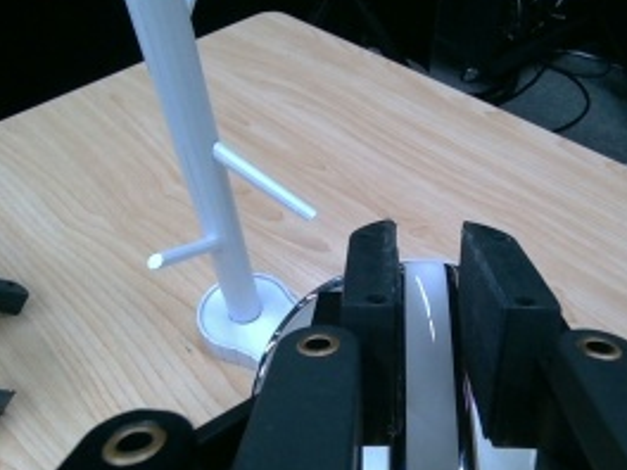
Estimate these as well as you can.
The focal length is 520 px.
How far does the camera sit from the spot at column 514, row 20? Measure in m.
approx. 1.54 metres
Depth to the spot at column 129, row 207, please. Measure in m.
approx. 0.42 metres
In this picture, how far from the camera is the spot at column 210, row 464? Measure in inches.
approx. 3 inches
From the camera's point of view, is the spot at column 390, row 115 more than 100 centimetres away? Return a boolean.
false
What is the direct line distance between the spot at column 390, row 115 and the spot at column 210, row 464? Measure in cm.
approx. 44 centimetres
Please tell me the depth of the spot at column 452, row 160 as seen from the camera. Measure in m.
approx. 0.43 metres
